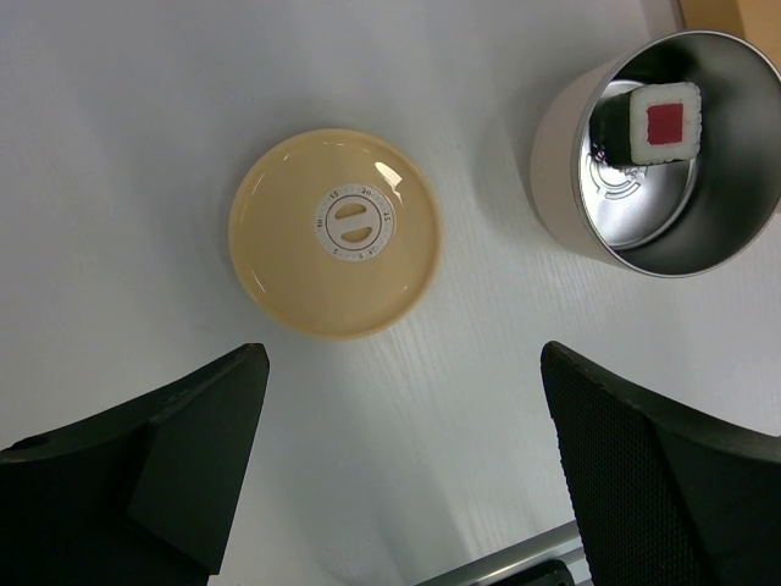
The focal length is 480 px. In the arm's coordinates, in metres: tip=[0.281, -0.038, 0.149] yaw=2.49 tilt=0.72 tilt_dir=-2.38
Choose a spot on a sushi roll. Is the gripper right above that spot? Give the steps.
Sushi roll: at (649, 125)
Going straight down, the gripper lands at: (373, 292)
Gap right in the image ~ 0.148 m
Gap up in the image ~ 0.089 m
Image right, in the arm's axes = (cos(yaw), sin(yaw)) = (cos(2.49), sin(2.49)) = (-0.795, 0.606)
Image up, in the arm's axes = (-sin(yaw), cos(yaw)) = (-0.606, -0.795)
Move = gap right * image right + gap up * image up = 0.148 * (-0.795, 0.606) + 0.089 * (-0.606, -0.795) = (-0.172, 0.019) m
Target = tip + move = (0.281, -0.038) + (-0.172, 0.019) = (0.109, -0.019) m
Length of the move = sqrt((-0.172)**2 + 0.019**2) = 0.173 m
Lined up (within 0.02 m)? 0.173 >= 0.02, so no
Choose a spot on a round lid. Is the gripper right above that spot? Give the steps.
Round lid: at (334, 231)
Going straight down, the gripper lands at: (373, 292)
Gap right in the image ~ -0.020 m
Gap up in the image ~ 0.035 m
Image right, in the arm's axes = (cos(yaw), sin(yaw)) = (cos(2.49), sin(2.49)) = (-0.795, 0.606)
Image up, in the arm's axes = (-sin(yaw), cos(yaw)) = (-0.606, -0.795)
Move = gap right * image right + gap up * image up = -0.020 * (-0.795, 0.606) + 0.035 * (-0.606, -0.795) = (-0.005, -0.040) m
Target = tip + move = (0.281, -0.038) + (-0.005, -0.040) = (0.276, -0.078) m
Length of the move = sqrt((-0.005)**2 + (-0.040)**2) = 0.040 m
Lined up (within 0.02 m)? 0.040 >= 0.02, so no
